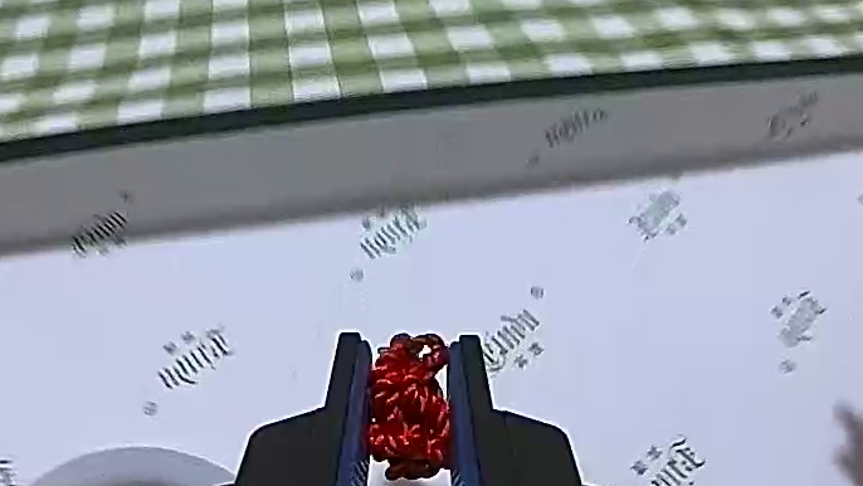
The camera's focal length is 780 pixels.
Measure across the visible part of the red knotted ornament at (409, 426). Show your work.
Real span: about 2.3 cm
Opposite edges: (409, 335), (409, 479)
Span in pixels = 479 - 335 = 144 px
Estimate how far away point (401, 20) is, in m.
0.293
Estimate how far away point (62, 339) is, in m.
0.172
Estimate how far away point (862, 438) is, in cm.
15.5
